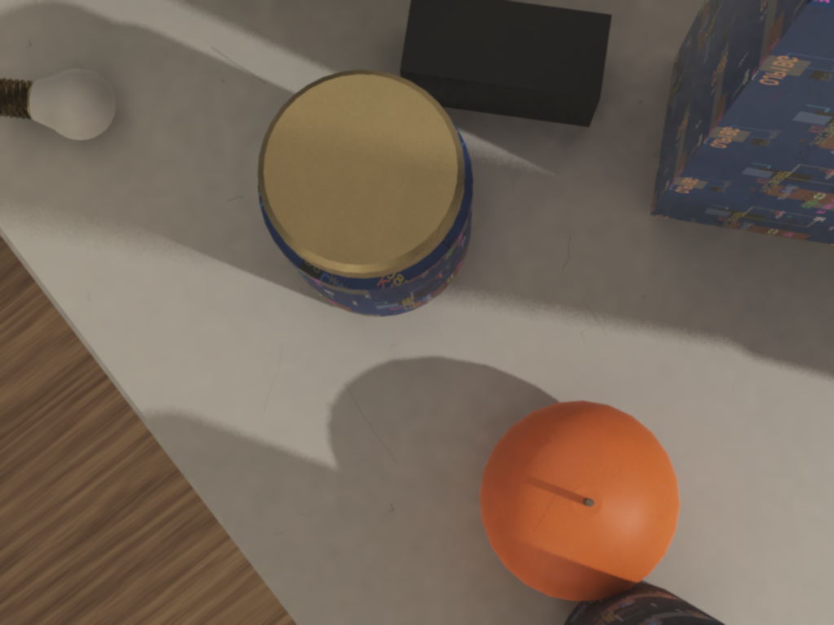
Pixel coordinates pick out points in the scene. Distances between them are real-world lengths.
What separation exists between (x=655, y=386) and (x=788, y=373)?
47 mm

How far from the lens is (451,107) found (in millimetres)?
487

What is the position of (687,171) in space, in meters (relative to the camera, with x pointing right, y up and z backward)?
(0.081, 0.042, -0.408)

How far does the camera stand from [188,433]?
1.564ft

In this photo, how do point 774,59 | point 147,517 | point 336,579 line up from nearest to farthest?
point 774,59, point 336,579, point 147,517

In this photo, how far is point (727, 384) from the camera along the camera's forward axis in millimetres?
473

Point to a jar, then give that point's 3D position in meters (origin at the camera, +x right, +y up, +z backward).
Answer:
(367, 191), at (-0.014, 0.034, -0.386)

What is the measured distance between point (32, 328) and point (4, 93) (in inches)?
33.78

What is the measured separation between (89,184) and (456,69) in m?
0.141

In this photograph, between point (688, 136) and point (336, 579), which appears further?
point (336, 579)

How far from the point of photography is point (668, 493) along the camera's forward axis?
422 millimetres

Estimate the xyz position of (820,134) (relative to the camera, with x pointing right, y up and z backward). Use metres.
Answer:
(0.103, 0.045, -0.346)

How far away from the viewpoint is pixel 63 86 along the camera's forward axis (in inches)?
18.41

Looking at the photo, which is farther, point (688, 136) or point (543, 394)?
point (543, 394)

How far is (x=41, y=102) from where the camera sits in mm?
471

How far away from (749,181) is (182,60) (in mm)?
210

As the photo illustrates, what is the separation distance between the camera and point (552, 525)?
41.2 cm

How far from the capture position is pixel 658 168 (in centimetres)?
47.7

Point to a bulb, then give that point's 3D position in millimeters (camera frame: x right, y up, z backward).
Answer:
(62, 102), at (-122, 72, -467)
